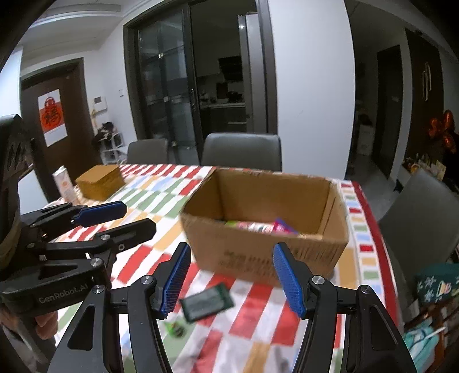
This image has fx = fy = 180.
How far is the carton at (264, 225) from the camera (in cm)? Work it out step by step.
True size: about 19.3 cm
Edge pixels: (259, 282), (269, 172)
Apparent size = sqrt((269 - 259)^2 + (282 - 172)^2) = 110 px
Distance = focal length * true size / apparent size = 180 * 19.3 / 110 = 31.6 cm
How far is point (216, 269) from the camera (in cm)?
29.8
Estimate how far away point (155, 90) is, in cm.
149.3
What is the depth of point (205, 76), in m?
3.083
